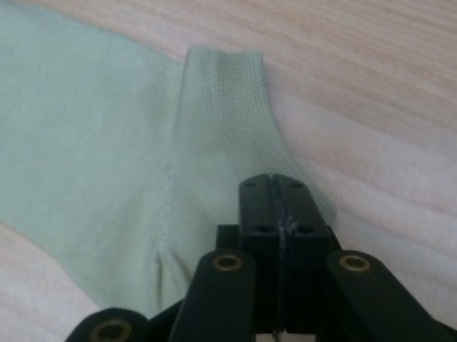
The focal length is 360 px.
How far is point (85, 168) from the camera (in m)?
0.12
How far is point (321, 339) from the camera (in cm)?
7.8
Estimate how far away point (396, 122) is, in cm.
12.2
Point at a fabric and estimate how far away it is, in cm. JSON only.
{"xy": [98, 140], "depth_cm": 12.6}
